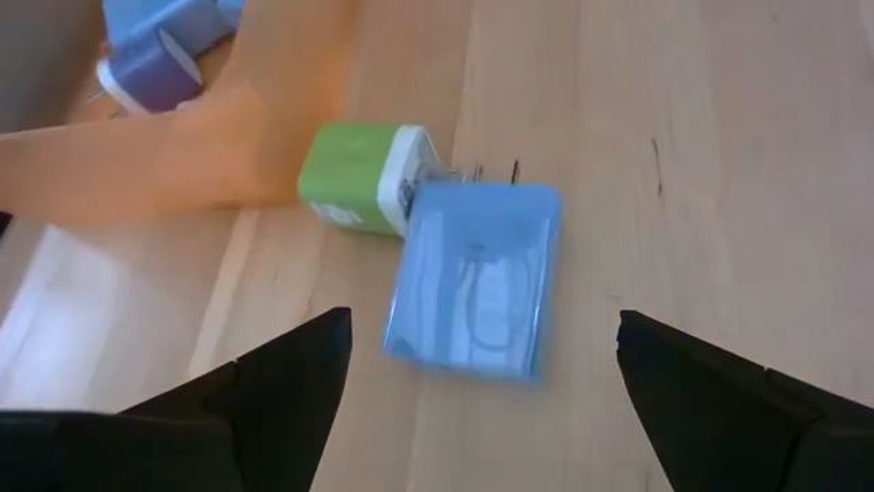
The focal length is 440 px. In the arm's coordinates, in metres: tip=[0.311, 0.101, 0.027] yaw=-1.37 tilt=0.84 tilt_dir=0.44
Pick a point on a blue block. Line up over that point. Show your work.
Blue block: at (475, 279)
Going straight down, the gripper lands at: (488, 336)
Gap right in the picture ≈ -0.002 m
Gap up in the picture ≈ 0.016 m
Picture right, in the arm's axes = (cos(yaw), sin(yaw)) = (cos(-1.37), sin(-1.37)) = (0.199, -0.980)
Picture up, in the arm's axes = (-sin(yaw), cos(yaw)) = (0.980, 0.199)
Move = gap right × picture right + gap up × picture up = -0.002 × (0.199, -0.980) + 0.016 × (0.980, 0.199) = (0.015, 0.005) m
Target = tip + move = (0.311, 0.101) + (0.015, 0.005) = (0.326, 0.106) m
Distance to move = √(0.015² + 0.005²) = 0.016 m
Already lined up (within 0.02 m)? 0.016 < 0.02, so yes
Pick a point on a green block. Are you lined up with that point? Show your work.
Green block: at (358, 178)
Going straight down, the gripper lands at: (488, 336)
Gap right in the picture ≈ -0.038 m
Gap up in the picture ≈ 0.053 m
Picture right, in the arm's axes = (cos(yaw), sin(yaw)) = (cos(-1.37), sin(-1.37)) = (0.199, -0.980)
Picture up, in the arm's axes = (-sin(yaw), cos(yaw)) = (0.980, 0.199)
Move = gap right × picture right + gap up × picture up = -0.038 × (0.199, -0.980) + 0.053 × (0.980, 0.199) = (0.044, 0.048) m
Target = tip + move = (0.311, 0.101) + (0.044, 0.048) = (0.355, 0.149) m
Distance to move = √(0.044² + 0.048²) = 0.065 m
Lined up (within 0.02 m)? 0.065 ≥ 0.02, so no
